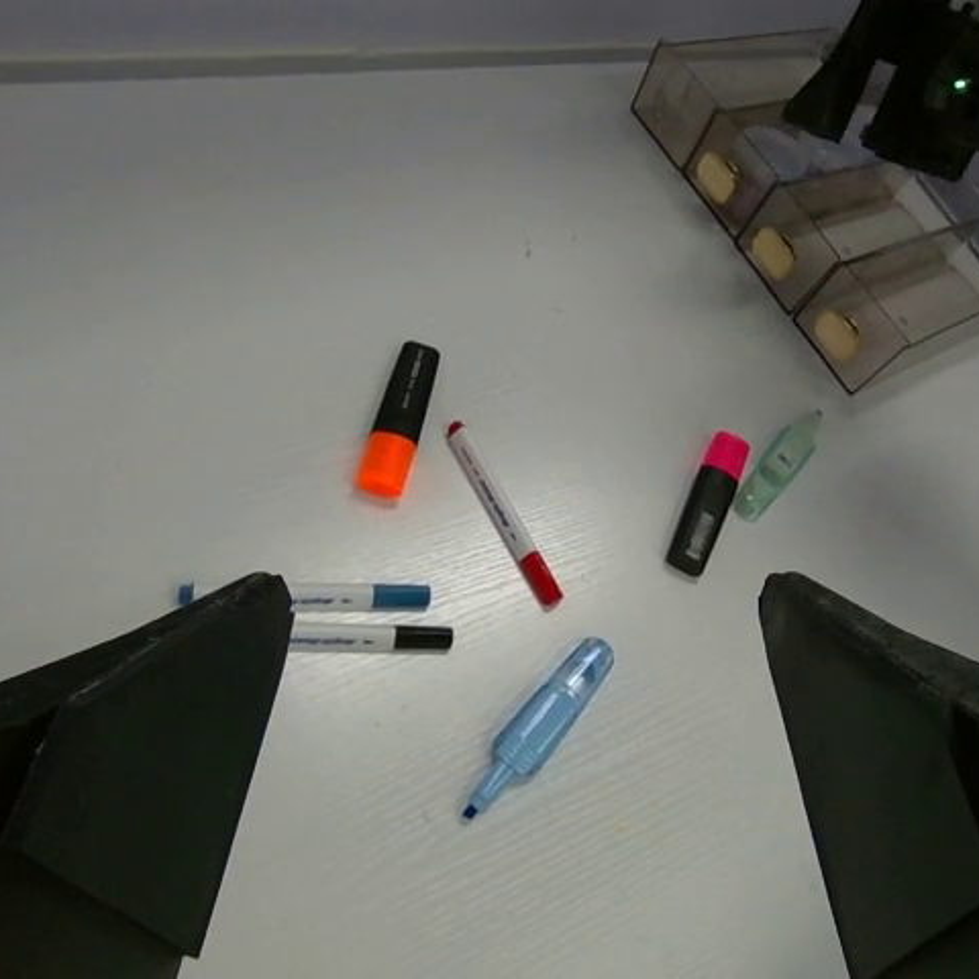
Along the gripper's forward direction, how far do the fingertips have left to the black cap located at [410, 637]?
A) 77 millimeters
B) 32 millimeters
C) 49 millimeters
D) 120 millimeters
D
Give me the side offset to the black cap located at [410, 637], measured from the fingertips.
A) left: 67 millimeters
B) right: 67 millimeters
A
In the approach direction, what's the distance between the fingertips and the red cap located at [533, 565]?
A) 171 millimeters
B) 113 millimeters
A
